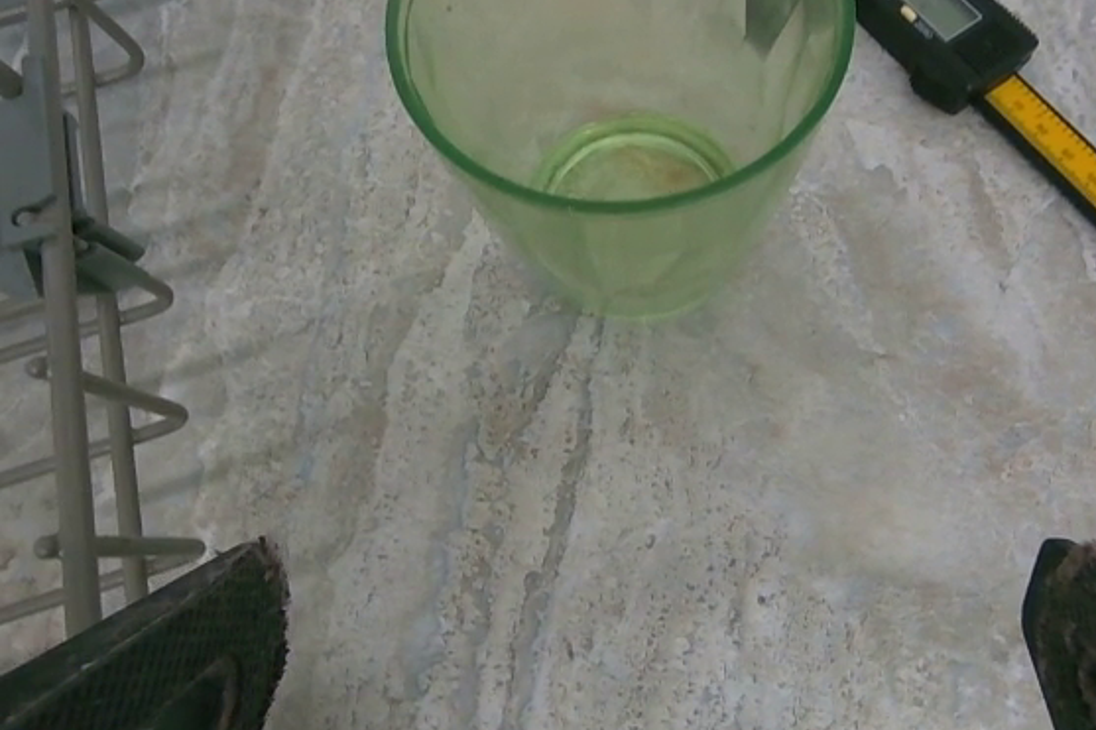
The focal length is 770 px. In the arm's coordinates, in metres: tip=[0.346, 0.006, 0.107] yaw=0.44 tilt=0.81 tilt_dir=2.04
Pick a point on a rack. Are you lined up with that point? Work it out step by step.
Rack: pixel (60, 343)
Spot straight below the gripper: (665, 587)
Gap right in the image ≈ -0.101 m
Gap up in the image ≈ 0.040 m
Image right, in the arm's axes = (cos(yaw), sin(yaw)) = (cos(0.44), sin(0.44)) = (0.905, 0.426)
Image up, in the arm's axes = (-sin(yaw), cos(yaw)) = (-0.426, 0.905)
Move = gap right × image right + gap up × image up = -0.101 × (0.905, 0.426) + 0.040 × (-0.426, 0.905) = (-0.108, -0.007) m
New position = tip + move = (0.346, 0.006) + (-0.108, -0.007) = (0.238, -0.001) m
Length of the move = √((-0.108)² + (-0.007)²) = 0.108 m
Lined up (within 0.02 m)? 0.108 ≥ 0.02, so no
